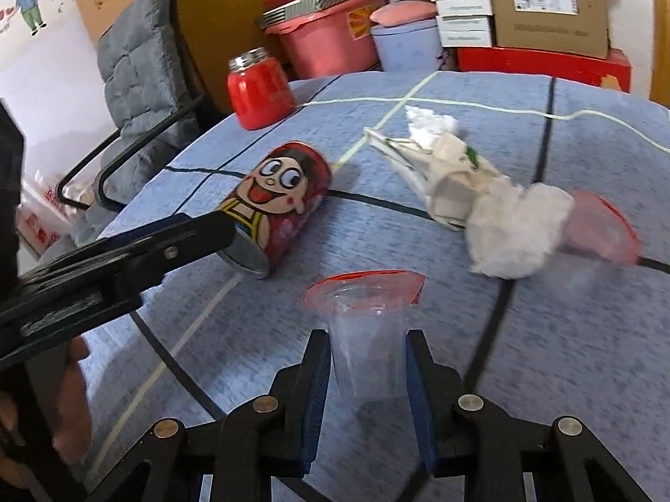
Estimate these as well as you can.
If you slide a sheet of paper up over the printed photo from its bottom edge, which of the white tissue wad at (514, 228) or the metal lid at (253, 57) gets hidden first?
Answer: the white tissue wad
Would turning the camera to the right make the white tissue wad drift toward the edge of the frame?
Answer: no
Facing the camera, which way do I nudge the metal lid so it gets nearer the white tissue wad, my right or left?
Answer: left
